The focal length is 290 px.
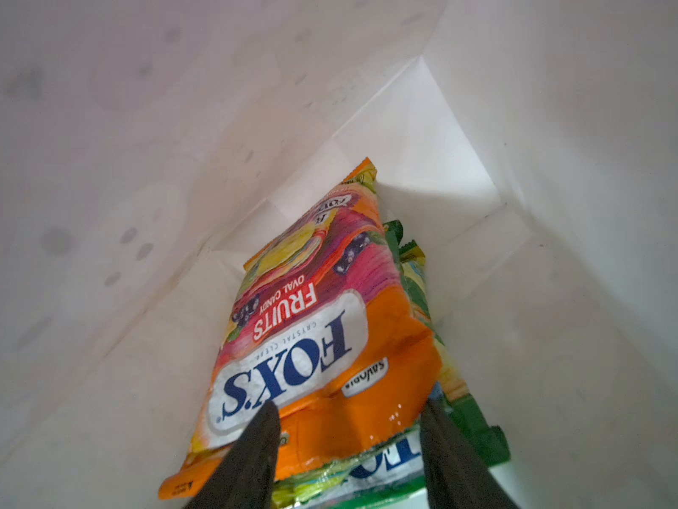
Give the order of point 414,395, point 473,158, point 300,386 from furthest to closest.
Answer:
point 473,158
point 300,386
point 414,395

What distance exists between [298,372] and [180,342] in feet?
0.304

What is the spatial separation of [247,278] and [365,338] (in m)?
0.113

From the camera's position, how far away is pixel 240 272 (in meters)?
0.245

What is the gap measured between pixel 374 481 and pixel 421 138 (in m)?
0.182

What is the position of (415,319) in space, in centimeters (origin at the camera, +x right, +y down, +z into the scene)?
(3.0, 2.4, 11.0)

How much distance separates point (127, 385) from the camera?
0.491ft

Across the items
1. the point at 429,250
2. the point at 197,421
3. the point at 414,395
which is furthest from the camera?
the point at 429,250

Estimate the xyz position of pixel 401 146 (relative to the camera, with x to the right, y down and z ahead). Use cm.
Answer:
(4.2, -6.9, 19.1)

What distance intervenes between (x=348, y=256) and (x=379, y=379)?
0.057 m

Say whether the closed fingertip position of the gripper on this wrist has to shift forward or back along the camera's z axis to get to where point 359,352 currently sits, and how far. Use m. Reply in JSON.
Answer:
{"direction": "forward", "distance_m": 0.021}

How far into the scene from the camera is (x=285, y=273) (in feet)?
0.553

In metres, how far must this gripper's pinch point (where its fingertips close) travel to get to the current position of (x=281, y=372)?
0.054

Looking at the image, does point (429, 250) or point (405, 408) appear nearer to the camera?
point (405, 408)

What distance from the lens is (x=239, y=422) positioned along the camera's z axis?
136 millimetres

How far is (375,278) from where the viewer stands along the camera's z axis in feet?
0.415

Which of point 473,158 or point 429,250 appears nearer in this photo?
point 473,158

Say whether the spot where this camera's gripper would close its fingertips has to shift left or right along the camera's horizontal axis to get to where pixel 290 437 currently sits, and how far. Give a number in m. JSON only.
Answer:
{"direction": "left", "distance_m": 0.022}

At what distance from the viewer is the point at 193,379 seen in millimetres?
175

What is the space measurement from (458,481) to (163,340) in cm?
17.3

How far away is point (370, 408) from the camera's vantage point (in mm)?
107

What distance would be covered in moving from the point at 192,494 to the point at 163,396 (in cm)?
5.2

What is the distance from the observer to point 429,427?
0.270ft

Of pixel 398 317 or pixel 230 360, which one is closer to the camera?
pixel 398 317

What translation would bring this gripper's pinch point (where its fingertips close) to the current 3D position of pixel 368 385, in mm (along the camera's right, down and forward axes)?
(9, -2, 16)

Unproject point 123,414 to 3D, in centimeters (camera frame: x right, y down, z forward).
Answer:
(-10.4, 7.3, 14.3)

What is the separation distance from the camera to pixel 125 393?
14.8 cm
